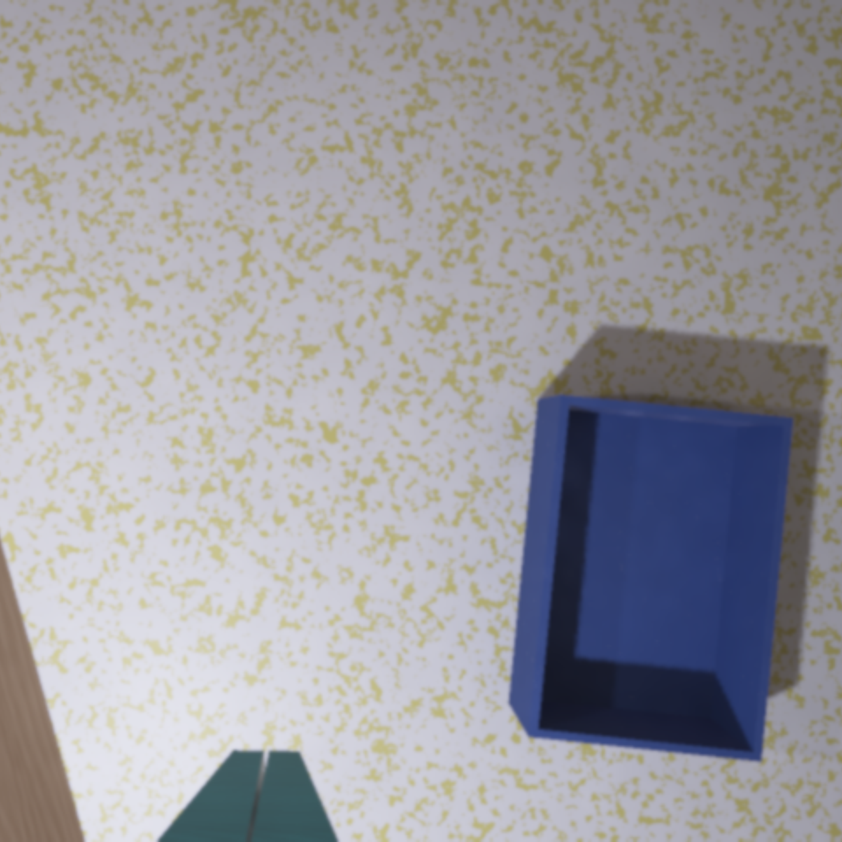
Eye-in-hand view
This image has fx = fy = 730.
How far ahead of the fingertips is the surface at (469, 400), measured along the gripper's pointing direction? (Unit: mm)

314 mm

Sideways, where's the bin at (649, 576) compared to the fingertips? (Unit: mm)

Right 213 mm

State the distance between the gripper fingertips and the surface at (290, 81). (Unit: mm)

430 mm

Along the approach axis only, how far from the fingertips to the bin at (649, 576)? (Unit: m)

0.307 m

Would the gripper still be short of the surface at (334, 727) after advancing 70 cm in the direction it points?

No

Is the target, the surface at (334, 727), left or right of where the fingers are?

Right

